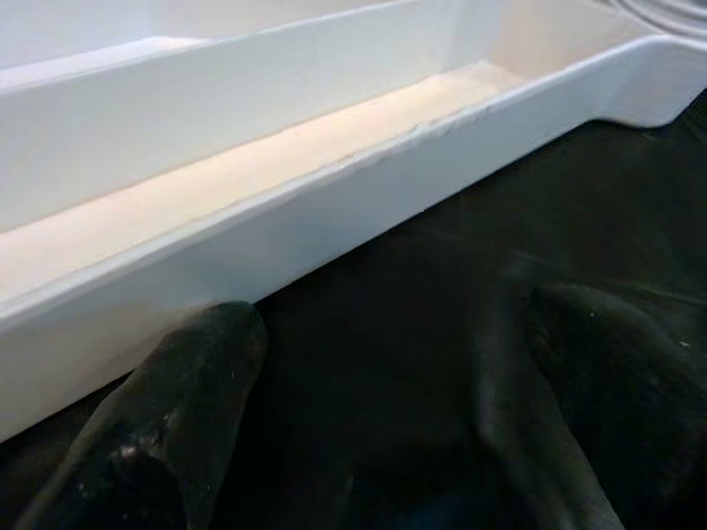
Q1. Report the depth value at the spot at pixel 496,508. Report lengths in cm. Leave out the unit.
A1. 9.3

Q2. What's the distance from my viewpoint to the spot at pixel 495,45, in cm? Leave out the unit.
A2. 23.2

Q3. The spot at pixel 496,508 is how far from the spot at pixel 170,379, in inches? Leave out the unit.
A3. 2.9

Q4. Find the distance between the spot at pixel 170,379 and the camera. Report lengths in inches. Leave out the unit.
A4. 2.5

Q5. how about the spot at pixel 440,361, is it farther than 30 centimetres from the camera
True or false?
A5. False.

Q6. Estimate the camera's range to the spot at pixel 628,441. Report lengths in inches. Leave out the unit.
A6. 2.6

